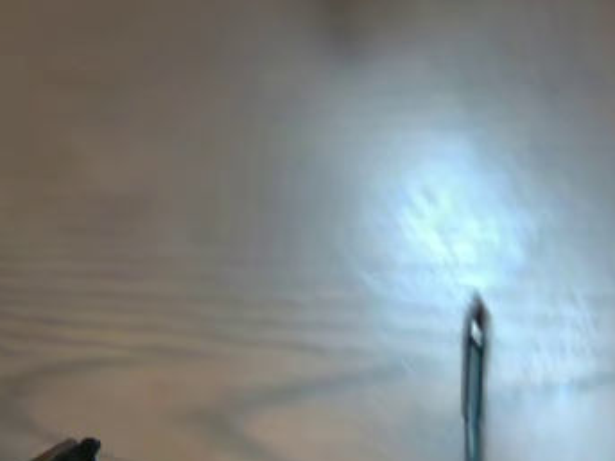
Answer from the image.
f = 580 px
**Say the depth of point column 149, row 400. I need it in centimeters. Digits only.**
24.9

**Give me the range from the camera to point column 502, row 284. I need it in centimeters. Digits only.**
17.2

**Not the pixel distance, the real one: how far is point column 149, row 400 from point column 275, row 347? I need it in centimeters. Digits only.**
7.1

